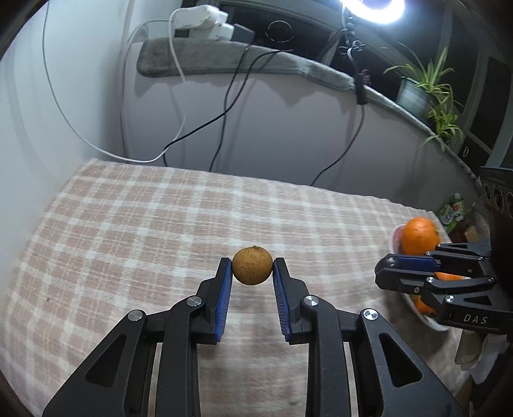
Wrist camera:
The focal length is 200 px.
[request] Suppose the plate located at (395, 237) gets flicked horizontally so it leaves the picture as soon as possible. Does it go left or right?
[reply] right
[request] Which side edge of the image is the pink-and-white checked cloth located at (160, 231) not close to, right or left?
[reply] right
[request] On which side should I place a label so it stays clear of the plate located at (395, 237), right or left?
[reply] left
